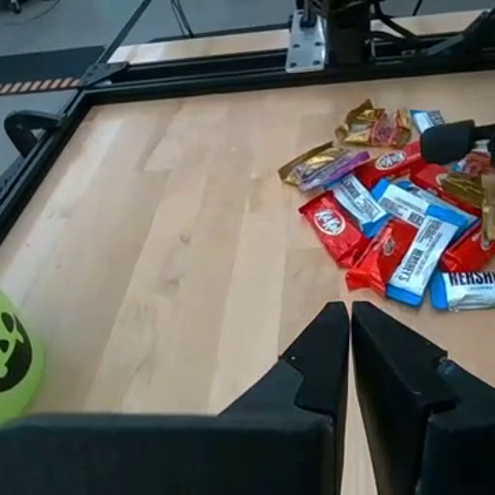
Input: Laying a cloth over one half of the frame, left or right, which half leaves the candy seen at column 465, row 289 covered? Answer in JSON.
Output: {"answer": "right"}
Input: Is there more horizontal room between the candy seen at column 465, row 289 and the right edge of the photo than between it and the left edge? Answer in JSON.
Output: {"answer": "no"}
